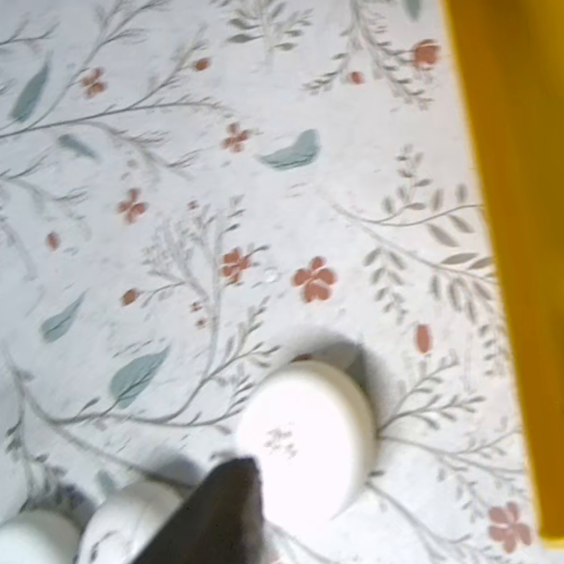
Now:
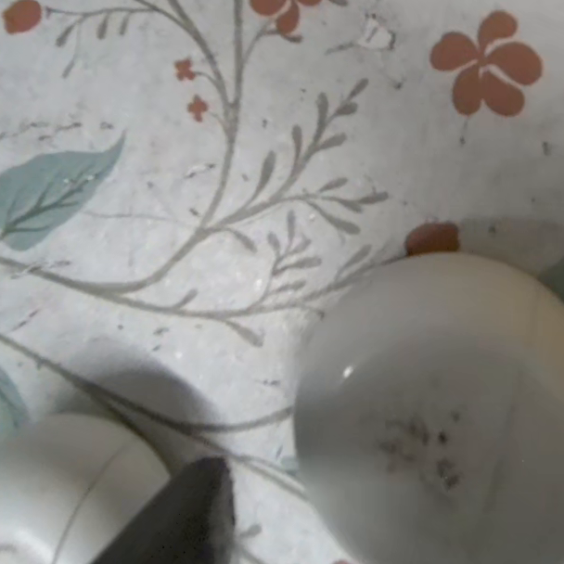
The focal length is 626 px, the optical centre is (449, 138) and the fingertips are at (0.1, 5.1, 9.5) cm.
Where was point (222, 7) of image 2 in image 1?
[210, 277]
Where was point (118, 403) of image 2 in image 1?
[163, 480]
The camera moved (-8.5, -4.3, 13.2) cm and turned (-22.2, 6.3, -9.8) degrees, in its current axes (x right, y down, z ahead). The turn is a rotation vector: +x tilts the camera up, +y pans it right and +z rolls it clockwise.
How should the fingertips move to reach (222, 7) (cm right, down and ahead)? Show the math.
Match in image 1: (210, 277)
Lens distortion: small
Corrected for the turn = (210, 277) rotated by (22.2, -6.3, 9.8) degrees = (126, -19)
Parallax in x = 126 - 222 = -96 px
Pixels from centre = 126 - 449 = -323 px
Depth = (focal length * move right - pixels from centre * move ahead) / parallax = (626 * (-8.5) - (-323) * 13.2) / (-96) = (-5321 - (-4263.6)) / (-96) = -1057.4 / (-96) = 11.0 cm
Right of the camera ~ -4.0 cm
Down from the camera ~ -2.1 cm
From the fingertips = (right, down, depth) - fingertips = (-4.0, -2.1, 11.0) - (0.1, 5.1, 9.5) = (-4.1, -7.2, 1.5) cm
Would the fingertips close on that exact spot? no
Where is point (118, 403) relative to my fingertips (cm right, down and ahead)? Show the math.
Match in image 1: (163, 480)
Lens distortion: small, but non-square pixels can throw off triangulation
Estimated depth ~ 11.9 cm
Right of the camera ~ -6.3 cm
Down from the camera ~ 4.7 cm
From the fingertips = (right, down, depth) - fingertips = (-6.3, 4.7, 11.9) - (0.1, 5.1, 9.5) = (-6.4, -0.4, 2.4) cm
Would the fingertips close on that exact spot? no
